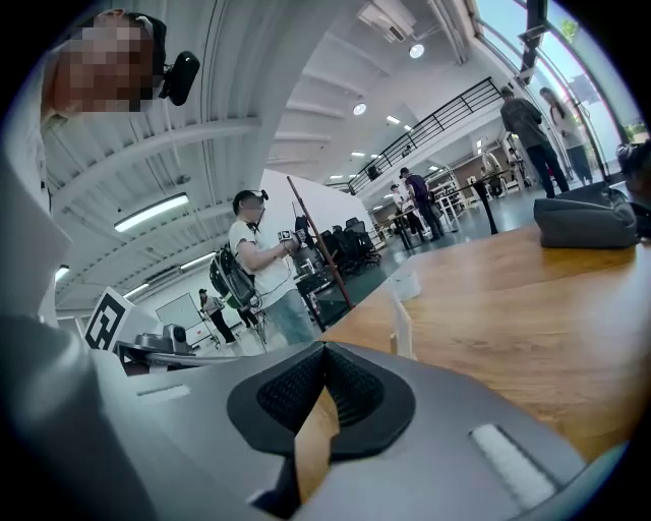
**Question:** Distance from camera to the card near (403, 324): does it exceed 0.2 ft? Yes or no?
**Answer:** Yes

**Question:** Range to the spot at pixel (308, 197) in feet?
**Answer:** 11.3 ft

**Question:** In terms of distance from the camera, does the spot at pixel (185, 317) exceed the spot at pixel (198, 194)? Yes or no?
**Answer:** Yes

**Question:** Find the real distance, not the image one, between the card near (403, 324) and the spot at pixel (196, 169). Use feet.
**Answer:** 9.1 ft

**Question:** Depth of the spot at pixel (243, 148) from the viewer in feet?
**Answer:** 5.6 ft

